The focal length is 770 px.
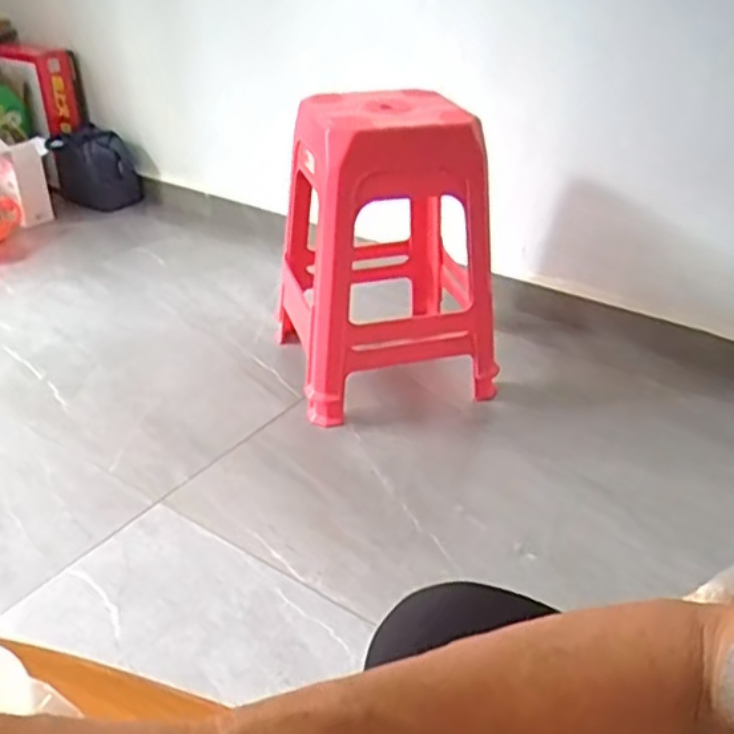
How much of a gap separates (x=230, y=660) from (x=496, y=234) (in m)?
1.412

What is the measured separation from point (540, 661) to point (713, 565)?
91.2 centimetres

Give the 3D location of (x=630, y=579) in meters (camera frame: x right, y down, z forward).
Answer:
(0.370, 0.297, 1.077)

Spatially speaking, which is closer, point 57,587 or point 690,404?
point 57,587

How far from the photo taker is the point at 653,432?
1390 millimetres

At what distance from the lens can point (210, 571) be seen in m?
1.075

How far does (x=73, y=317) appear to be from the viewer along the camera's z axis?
1754mm

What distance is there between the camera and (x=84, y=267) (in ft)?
6.536

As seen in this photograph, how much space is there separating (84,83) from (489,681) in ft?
8.785

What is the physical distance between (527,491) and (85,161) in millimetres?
1826

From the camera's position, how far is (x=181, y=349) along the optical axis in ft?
5.283

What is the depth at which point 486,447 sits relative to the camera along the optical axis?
4.341ft

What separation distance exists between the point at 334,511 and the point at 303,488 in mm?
66

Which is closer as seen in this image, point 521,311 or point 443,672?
point 443,672

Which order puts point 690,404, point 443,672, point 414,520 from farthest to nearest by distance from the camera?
point 690,404 → point 414,520 → point 443,672

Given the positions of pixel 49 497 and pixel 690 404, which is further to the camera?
pixel 690 404

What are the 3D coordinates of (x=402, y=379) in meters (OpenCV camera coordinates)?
(0.066, 0.024, 1.450)

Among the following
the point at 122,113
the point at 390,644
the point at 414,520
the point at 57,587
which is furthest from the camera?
the point at 122,113

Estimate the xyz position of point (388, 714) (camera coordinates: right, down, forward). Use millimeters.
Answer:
(8, 126, 280)

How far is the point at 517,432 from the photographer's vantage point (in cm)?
136.1

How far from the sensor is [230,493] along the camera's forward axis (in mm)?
1219

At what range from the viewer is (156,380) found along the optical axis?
4.893 feet

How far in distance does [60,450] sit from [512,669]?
3.814ft
